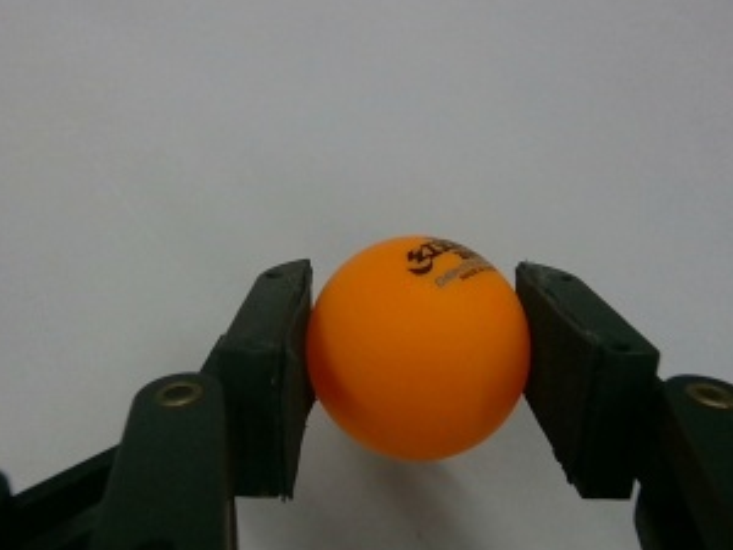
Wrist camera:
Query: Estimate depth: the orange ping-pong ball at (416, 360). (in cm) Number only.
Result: 6.4
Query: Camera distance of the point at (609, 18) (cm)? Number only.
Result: 22.4
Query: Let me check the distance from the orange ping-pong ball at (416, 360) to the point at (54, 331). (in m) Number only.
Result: 0.118
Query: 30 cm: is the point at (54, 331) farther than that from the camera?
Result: No.
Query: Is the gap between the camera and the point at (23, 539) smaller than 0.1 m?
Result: Yes.
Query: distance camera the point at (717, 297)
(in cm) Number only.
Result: 16.3
